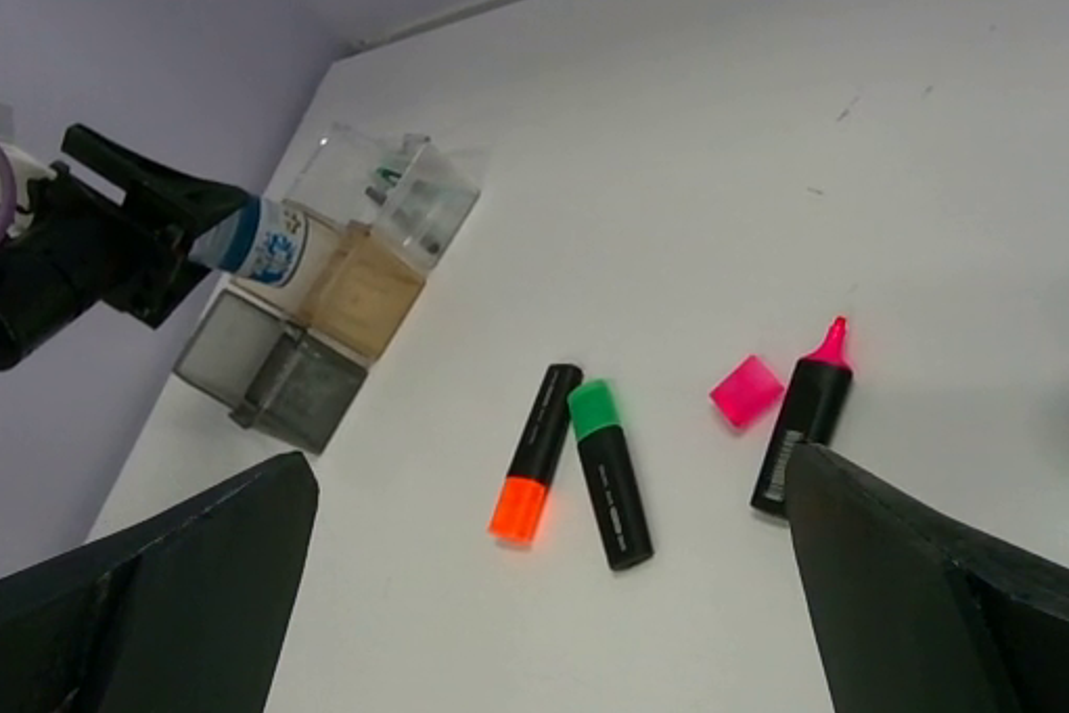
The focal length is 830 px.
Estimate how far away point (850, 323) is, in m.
0.395
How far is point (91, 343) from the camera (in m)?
0.777
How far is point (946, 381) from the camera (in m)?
0.354
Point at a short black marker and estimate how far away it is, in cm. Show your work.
Pixel: (821, 379)
Edge pixels: (774, 514), (843, 319)
Apparent size = √((843 − 774)² + (514 − 319)²) = 207 px
Real size ≈ 9.7 cm
Distance from the camera = focal length × real size / apparent size = 830 × 9.7 / 207 = 38.9 cm
